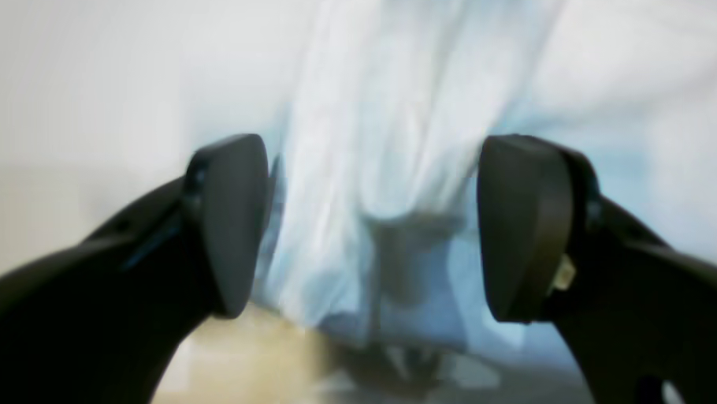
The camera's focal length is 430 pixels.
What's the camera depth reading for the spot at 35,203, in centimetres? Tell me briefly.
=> Close to 14.3 cm.
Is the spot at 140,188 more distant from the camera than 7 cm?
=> yes
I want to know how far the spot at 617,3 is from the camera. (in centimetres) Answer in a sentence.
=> The spot at 617,3 sits about 14.4 cm away.
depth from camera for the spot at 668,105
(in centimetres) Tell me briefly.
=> Roughly 14.9 cm.
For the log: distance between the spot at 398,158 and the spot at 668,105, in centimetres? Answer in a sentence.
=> My estimate is 10.4 cm.
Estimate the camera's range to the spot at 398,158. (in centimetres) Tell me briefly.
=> About 14.2 cm.
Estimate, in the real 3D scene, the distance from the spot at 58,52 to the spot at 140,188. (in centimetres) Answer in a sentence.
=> It comes to 4.9 cm.
